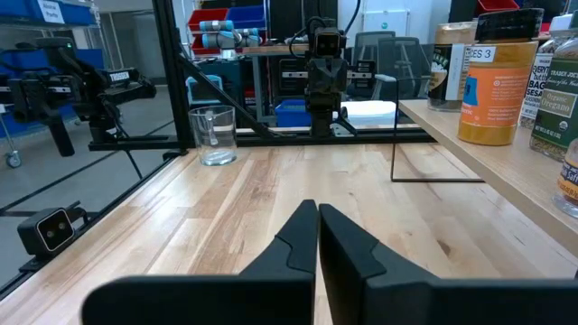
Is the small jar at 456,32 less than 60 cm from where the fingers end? yes
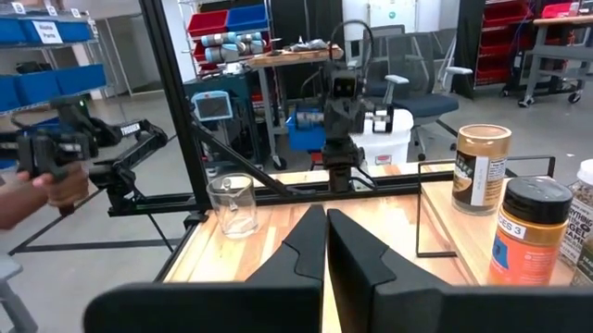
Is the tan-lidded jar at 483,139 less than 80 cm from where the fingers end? yes
